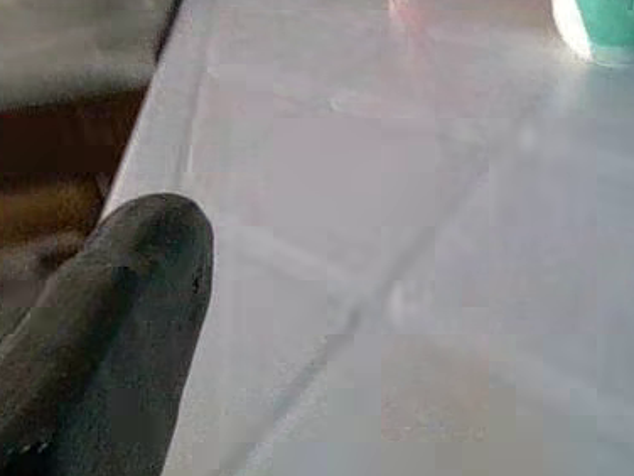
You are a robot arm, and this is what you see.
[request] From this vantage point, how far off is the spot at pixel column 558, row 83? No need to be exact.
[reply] Around 0.32 metres.
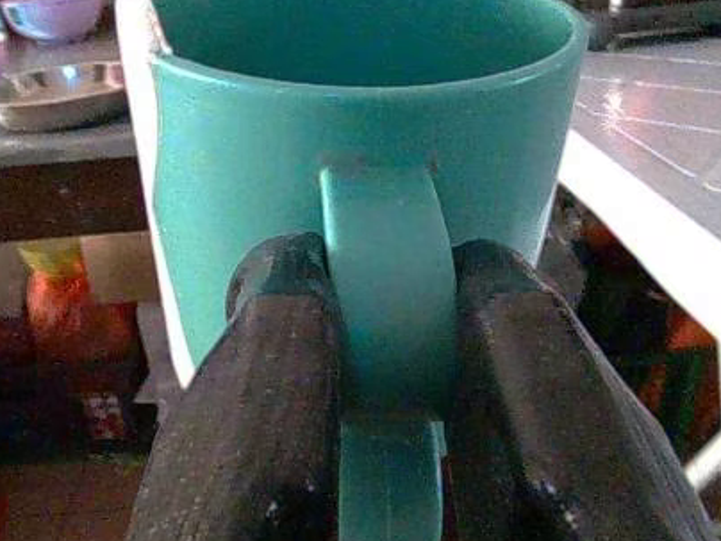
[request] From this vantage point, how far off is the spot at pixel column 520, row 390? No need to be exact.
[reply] Around 0.07 metres.
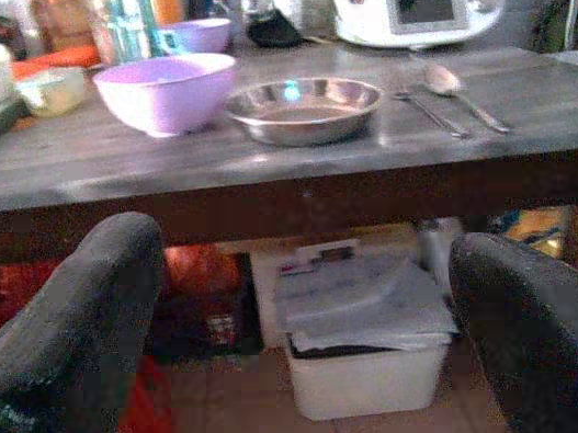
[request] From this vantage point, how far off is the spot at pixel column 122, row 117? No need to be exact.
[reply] Around 0.45 metres.
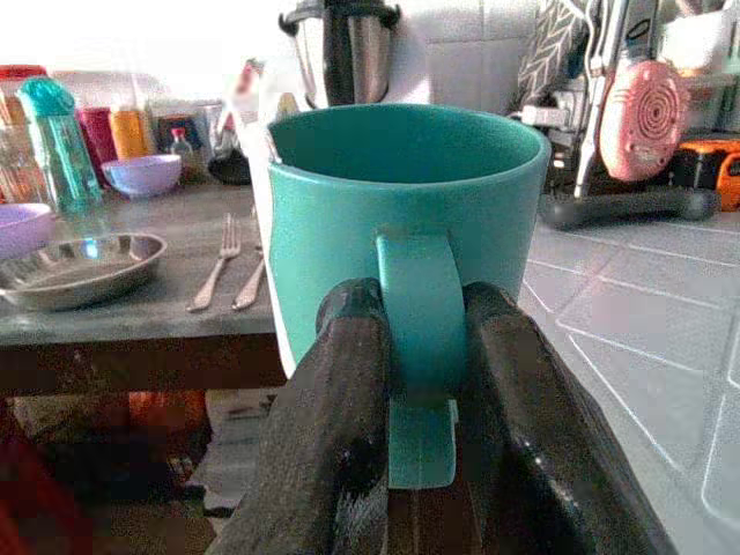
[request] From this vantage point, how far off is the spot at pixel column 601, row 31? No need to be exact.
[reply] Around 0.63 metres.
